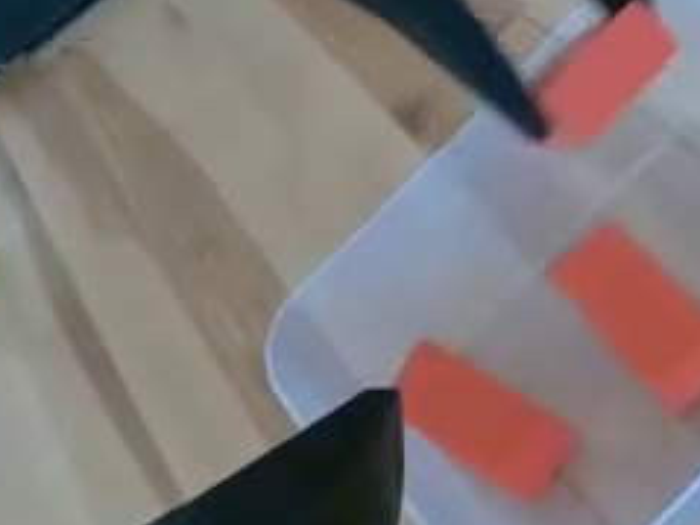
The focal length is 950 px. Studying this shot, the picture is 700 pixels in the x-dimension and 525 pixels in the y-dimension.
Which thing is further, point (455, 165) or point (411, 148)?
point (411, 148)

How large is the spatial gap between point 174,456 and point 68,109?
253 millimetres

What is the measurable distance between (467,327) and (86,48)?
351mm

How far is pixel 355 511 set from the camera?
0.09 metres

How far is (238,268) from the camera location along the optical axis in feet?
1.54

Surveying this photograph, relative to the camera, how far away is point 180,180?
520 millimetres

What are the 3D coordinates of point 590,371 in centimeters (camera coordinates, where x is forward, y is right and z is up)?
(34.5, 9.0, -4.1)

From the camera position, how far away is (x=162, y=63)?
0.57 m

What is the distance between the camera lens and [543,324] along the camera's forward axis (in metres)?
0.36

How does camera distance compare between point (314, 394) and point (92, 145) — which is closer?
point (314, 394)

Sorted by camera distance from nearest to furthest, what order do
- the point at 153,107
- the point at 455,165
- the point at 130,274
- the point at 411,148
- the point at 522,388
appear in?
1. the point at 455,165
2. the point at 522,388
3. the point at 411,148
4. the point at 130,274
5. the point at 153,107

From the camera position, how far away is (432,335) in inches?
15.29

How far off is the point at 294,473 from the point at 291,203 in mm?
387

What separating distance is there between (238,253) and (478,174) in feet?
0.56

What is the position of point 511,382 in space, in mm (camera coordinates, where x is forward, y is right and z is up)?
(362, 63, -46)

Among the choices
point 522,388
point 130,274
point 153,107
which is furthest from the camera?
point 153,107

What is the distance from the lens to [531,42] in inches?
16.85

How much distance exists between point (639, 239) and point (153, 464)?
0.784 feet

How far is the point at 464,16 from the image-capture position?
0.639 feet

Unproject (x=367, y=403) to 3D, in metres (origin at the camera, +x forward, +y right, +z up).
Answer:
(0.102, 0.002, -0.015)

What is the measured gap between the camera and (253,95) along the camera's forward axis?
20.37 inches

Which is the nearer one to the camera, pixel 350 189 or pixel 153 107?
pixel 350 189

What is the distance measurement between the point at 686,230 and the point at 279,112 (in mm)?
232
